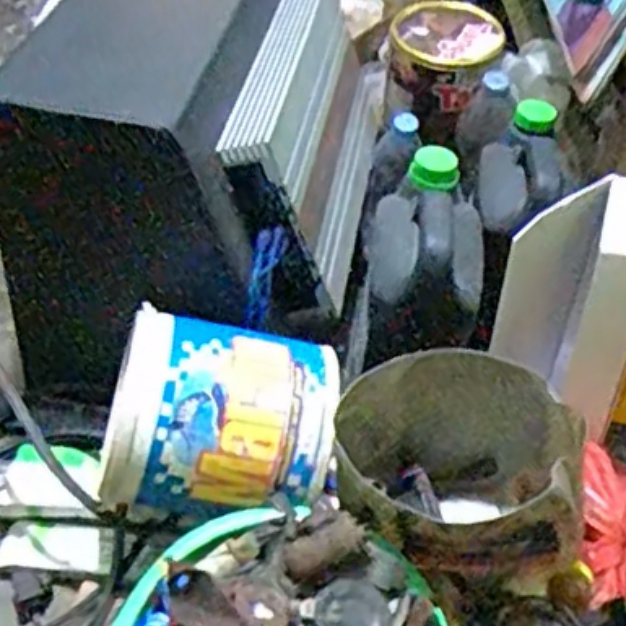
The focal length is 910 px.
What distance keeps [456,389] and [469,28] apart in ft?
1.772

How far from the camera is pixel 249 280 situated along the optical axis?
949 mm

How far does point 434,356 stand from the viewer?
0.813 m

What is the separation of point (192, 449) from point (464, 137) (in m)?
0.549

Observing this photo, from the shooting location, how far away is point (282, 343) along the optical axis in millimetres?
865

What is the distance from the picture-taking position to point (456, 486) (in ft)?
2.750

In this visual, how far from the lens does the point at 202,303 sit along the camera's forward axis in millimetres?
967

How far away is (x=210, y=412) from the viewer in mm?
783

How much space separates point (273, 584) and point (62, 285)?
39.7 centimetres

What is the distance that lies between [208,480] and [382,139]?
53.6cm

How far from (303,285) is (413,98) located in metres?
0.343

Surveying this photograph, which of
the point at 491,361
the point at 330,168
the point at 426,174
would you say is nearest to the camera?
the point at 491,361

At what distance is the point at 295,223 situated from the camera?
91.8 cm

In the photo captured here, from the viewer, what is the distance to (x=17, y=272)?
3.015 feet

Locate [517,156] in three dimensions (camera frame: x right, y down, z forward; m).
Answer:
(0.225, -0.171, 0.988)

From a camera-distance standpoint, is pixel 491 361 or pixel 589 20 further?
pixel 589 20

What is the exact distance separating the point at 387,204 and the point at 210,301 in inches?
8.36

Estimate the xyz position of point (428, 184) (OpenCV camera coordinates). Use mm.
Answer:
(117, -130, 913)

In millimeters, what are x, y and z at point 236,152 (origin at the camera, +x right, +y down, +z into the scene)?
(-72, -152, 857)

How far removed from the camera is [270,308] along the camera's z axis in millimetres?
975

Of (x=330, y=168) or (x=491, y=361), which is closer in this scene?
(x=491, y=361)

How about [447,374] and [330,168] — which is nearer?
[447,374]

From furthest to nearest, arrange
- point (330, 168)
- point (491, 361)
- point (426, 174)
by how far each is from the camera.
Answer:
point (330, 168) > point (426, 174) > point (491, 361)
